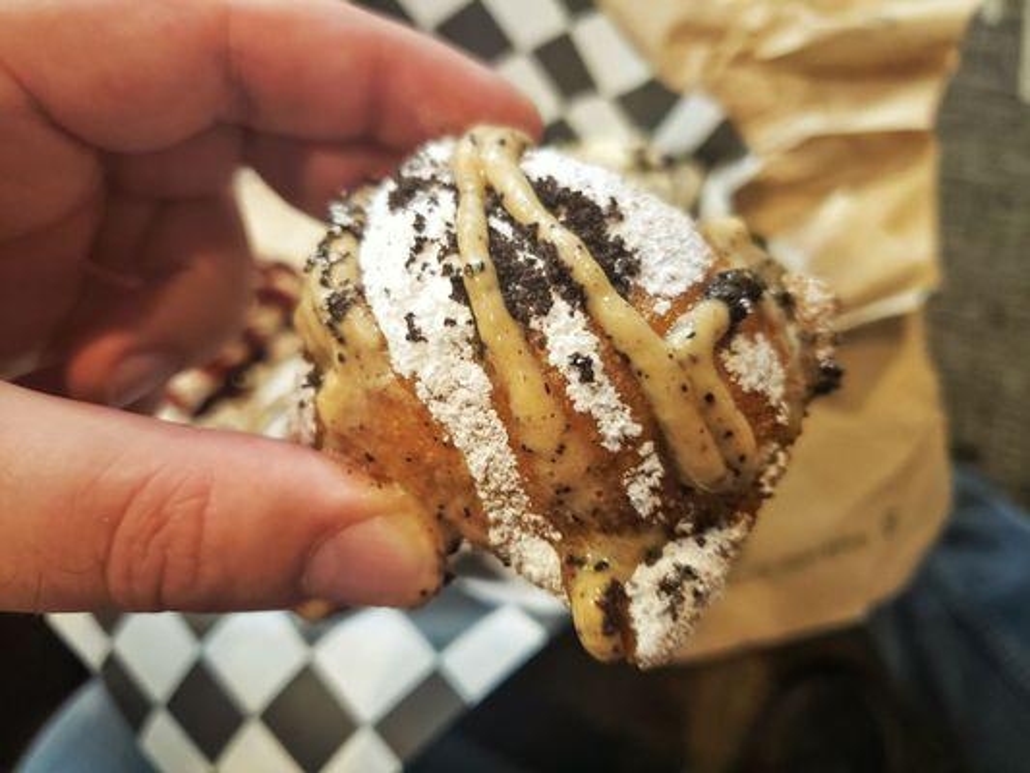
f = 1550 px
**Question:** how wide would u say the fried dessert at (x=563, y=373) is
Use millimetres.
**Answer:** 63

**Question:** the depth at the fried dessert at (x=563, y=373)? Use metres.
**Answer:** 0.185

